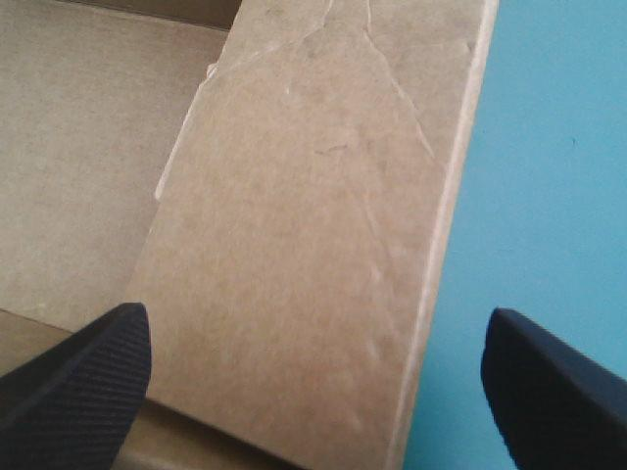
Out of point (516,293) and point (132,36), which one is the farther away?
point (132,36)
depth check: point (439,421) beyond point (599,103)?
No.
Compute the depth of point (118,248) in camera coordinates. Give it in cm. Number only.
25.4
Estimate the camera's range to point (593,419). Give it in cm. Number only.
7.9
